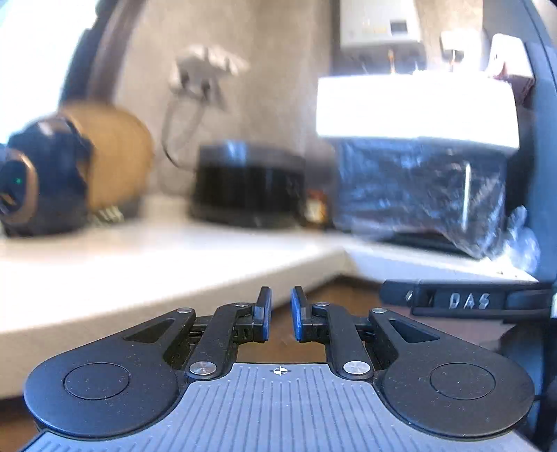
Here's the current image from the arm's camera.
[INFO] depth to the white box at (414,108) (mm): 533
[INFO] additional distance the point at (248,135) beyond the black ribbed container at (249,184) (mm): 393
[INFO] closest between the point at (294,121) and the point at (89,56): point at (89,56)
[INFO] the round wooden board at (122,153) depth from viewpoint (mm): 569
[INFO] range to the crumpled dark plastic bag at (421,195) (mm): 556
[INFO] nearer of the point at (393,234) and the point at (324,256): point at (324,256)
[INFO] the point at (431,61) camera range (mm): 820
